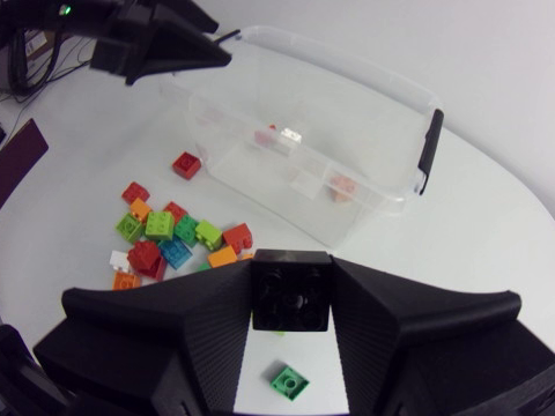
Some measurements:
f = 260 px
100 mm — is the lone green brick located at column 290, row 379 closer than that to the camera?
(A) No (B) Yes
Answer: A
Please estimate how far the lone red brick located at column 186, row 164 lies from the black brick located at column 288, row 305.
(A) 333 mm (B) 646 mm
Answer: A
Quick sanity check: point column 446, row 153 more than 200 mm out from the camera?
(A) No (B) Yes
Answer: B
In this photo, does point column 452, row 28 lie less than 180 mm from the point the shot was taken from?
(A) No (B) Yes
Answer: A
Is the black brick located at column 288, row 305 in excess of 200 mm from the lens?
(A) Yes (B) No
Answer: B
